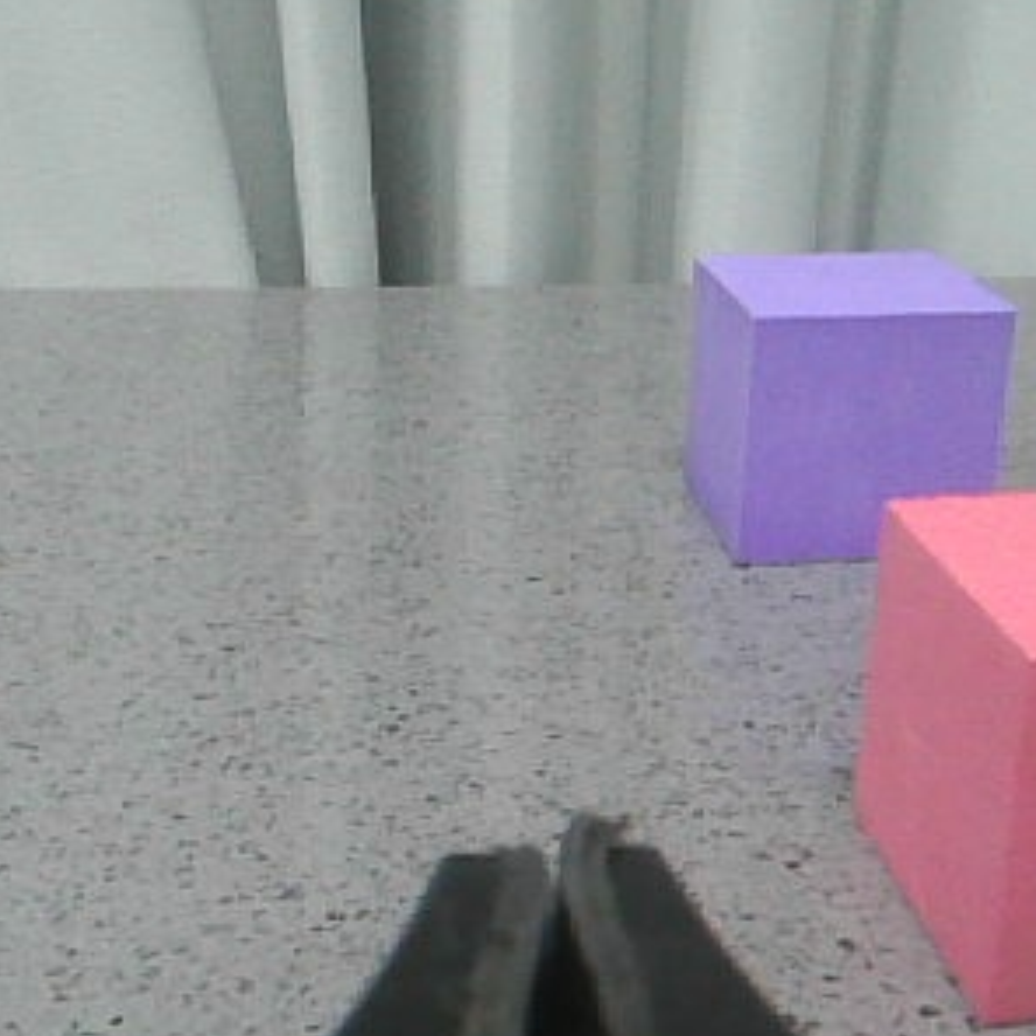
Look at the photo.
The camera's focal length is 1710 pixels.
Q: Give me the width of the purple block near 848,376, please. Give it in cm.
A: Approx. 7.7 cm
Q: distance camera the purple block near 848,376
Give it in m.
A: Approx. 0.383 m
